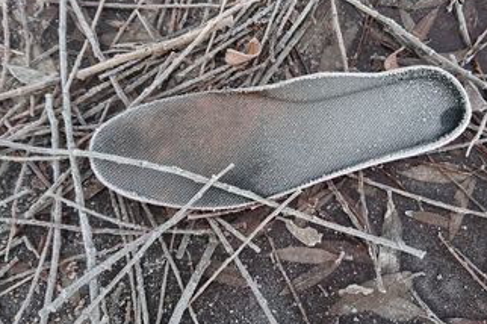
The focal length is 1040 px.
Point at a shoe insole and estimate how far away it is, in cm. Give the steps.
Position in the image: (279, 133)
Opposite edges: (91, 164), (466, 103)
Size in the image = √((466 - 91)² + (164 - 103)²) = 380 px
Physical size ≈ 26.8 cm
Depth = focal length × physical size / size in the image = 1040 × 26.8 / 380 = 73.3 cm
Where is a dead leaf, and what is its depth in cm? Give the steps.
Position in the image: (383, 300)
Opposite edges: (330, 308), (413, 297)
Size in the image = √((413 - 330)² + (308 - 297)²) = 84 px
Physical size ≈ 5.9 cm
Depth = focal length × physical size / size in the image = 1040 × 5.9 / 84 = 73.0 cm
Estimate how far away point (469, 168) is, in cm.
75.1
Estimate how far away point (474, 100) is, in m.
0.747
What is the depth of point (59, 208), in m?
0.711
